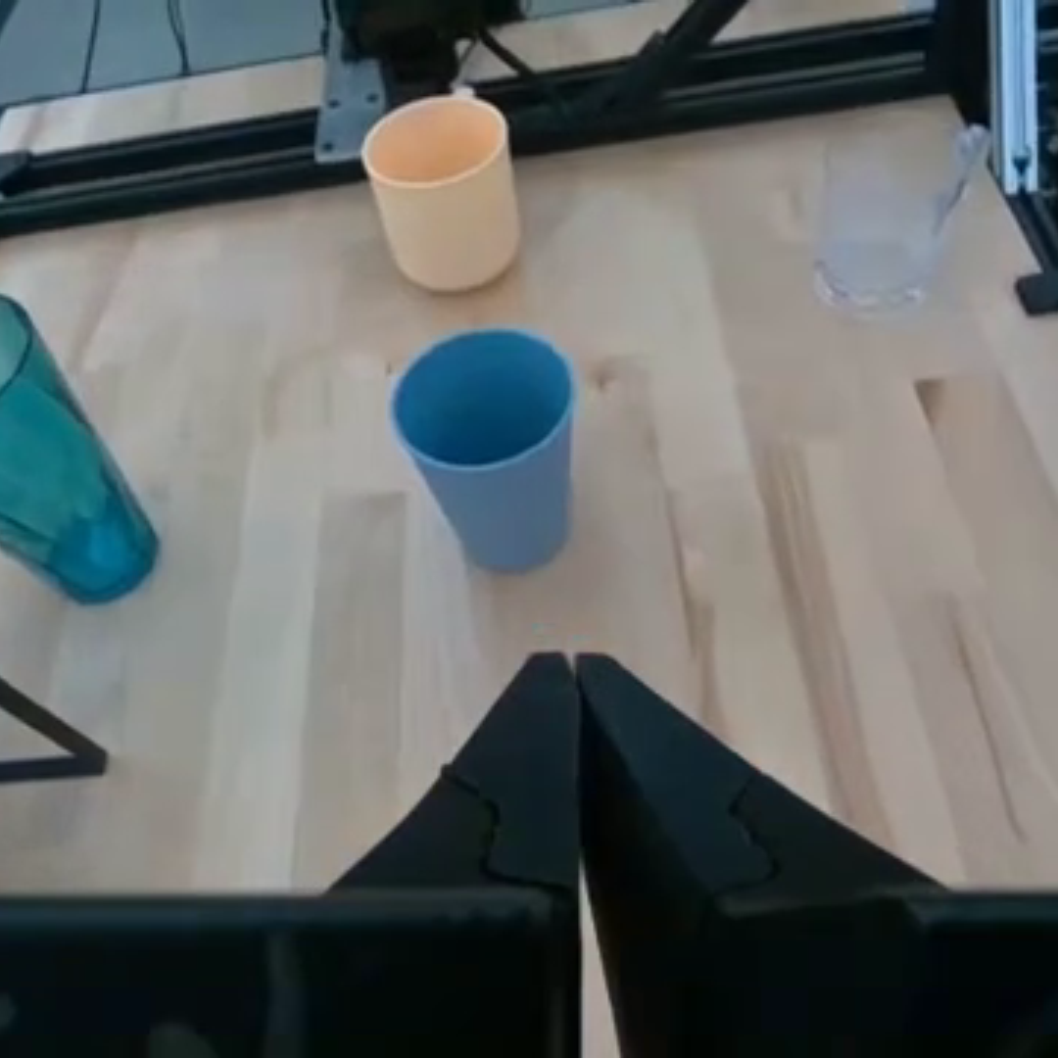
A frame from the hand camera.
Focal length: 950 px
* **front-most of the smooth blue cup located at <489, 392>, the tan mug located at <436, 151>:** The smooth blue cup
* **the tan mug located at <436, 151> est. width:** 8 centimetres
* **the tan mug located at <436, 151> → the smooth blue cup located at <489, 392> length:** 21 centimetres
